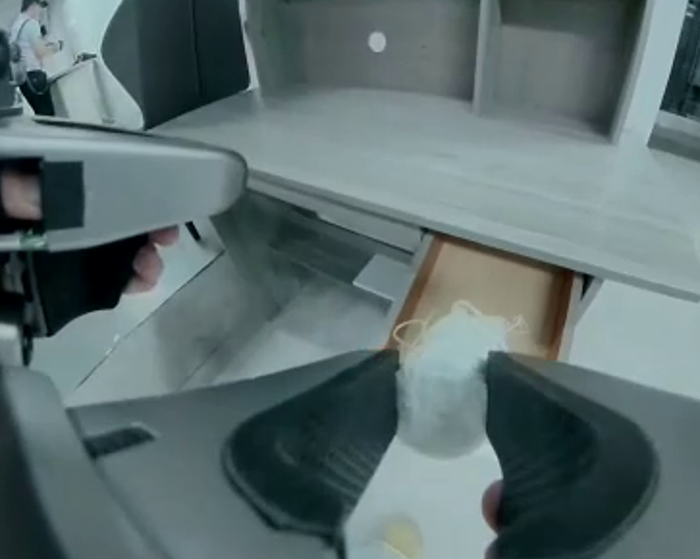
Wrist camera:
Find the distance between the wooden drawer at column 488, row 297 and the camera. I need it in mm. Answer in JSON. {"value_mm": 344}
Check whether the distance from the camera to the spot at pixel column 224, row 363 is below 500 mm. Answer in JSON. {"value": false}
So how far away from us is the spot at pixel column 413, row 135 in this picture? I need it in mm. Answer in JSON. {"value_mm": 393}
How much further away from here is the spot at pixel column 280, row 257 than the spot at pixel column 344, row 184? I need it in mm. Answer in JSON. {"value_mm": 726}
